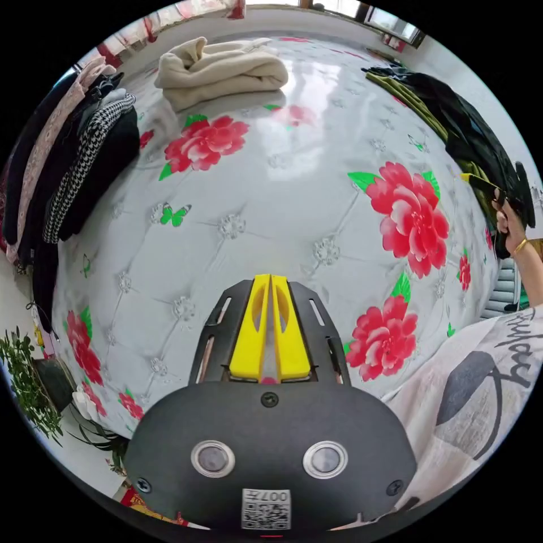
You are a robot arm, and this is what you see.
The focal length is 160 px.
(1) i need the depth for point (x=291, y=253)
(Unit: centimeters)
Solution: Approximately 21.2 centimeters.
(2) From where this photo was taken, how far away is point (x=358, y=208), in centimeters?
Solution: Approximately 21.5 centimeters.
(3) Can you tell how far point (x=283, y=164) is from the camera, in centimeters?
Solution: Approximately 22.1 centimeters.
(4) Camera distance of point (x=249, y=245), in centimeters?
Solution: Approximately 21.4 centimeters.
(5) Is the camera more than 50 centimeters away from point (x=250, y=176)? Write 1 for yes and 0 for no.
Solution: 0
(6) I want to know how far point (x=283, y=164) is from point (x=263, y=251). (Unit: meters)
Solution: Approximately 0.149 meters.
